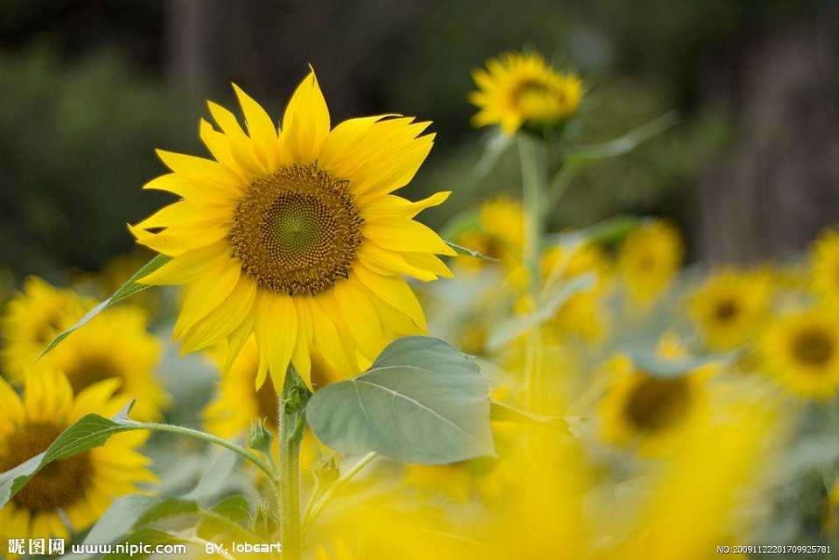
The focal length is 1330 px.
- viewer distance to the sunflower center disc at <297, 231>: 0.732 m.
- deeper of the yellow sunflower petal at <275, 334> and the sunflower stem at <532, 252>: The sunflower stem.
- viewer distance to the yellow flower petal at <305, 122>: 0.708 m.
- the green leaf at <409, 406> depth (from camera): 0.647 m.
- nearer the camera, the point at <297, 190> or the point at <537, 134>: The point at <297, 190>.
